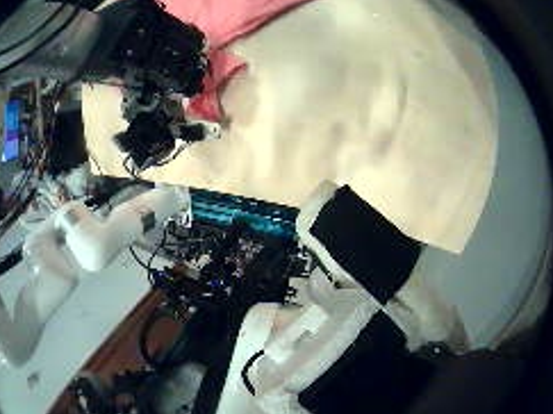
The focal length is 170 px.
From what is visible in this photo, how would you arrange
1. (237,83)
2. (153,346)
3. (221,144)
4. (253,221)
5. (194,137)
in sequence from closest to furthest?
(194,137)
(237,83)
(221,144)
(253,221)
(153,346)

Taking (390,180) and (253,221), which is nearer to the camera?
(390,180)

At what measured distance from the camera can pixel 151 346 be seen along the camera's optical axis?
0.894m

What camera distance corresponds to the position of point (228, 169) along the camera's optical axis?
0.353 metres

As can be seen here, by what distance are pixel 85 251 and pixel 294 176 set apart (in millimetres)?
432

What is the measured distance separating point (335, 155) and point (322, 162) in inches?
1.07

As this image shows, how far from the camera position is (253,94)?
283 mm

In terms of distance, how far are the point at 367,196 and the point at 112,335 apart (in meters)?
1.892

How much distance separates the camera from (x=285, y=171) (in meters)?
0.333

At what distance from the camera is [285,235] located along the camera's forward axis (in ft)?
1.459

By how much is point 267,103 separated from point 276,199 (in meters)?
0.184

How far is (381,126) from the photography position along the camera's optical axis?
26.4 centimetres

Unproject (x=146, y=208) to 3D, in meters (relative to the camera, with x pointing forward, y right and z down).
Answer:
(0.335, -0.305, -0.005)

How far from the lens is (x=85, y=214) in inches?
8.24

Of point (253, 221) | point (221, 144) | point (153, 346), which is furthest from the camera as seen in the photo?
point (153, 346)

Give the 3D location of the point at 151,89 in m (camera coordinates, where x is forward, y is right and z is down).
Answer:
(0.167, -0.156, -0.166)

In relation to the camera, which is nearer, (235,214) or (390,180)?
(390,180)

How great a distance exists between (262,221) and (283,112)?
0.262 meters

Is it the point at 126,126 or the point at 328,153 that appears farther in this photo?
the point at 126,126

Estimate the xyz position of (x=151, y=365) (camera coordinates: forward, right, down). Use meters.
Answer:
(0.324, -0.399, 0.537)

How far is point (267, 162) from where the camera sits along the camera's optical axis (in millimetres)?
333

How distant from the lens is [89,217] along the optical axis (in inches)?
8.46

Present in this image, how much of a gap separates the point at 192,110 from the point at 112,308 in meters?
1.805
